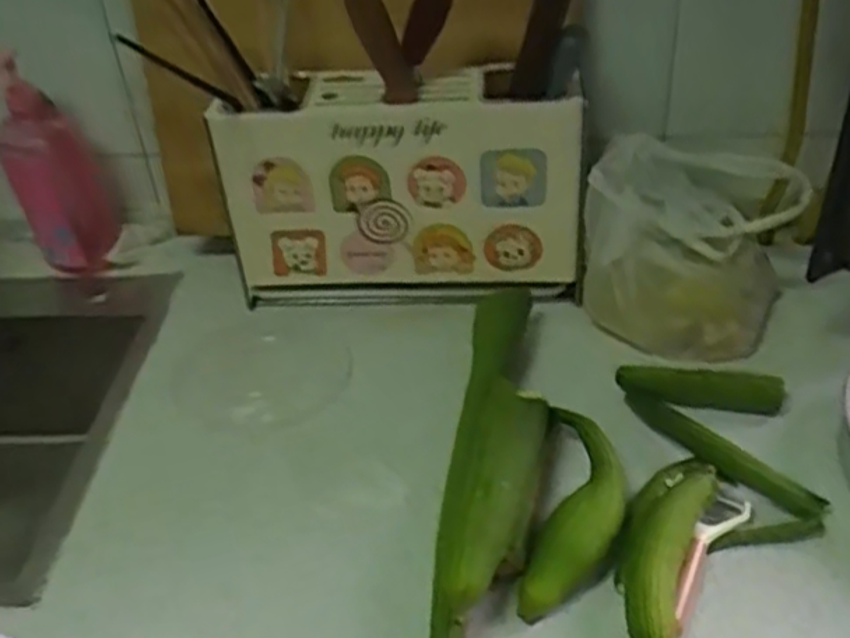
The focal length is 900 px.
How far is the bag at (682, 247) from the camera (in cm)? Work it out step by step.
Edge pixels: (585, 201), (810, 201)
True size ≈ 21.8 cm
Size in the image = 810 - 585 = 225 px
Distance = focal length * true size / size in the image = 900 * 21.8 / 225 = 87.2 cm
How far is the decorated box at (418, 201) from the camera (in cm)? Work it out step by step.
Edge pixels: (221, 186), (581, 174)
True size ≈ 37.1 cm
Size in the image = sqrt((581 - 221)^2 + (186 - 174)^2) = 360 px
Distance = focal length * true size / size in the image = 900 * 37.1 / 360 = 92.8 cm
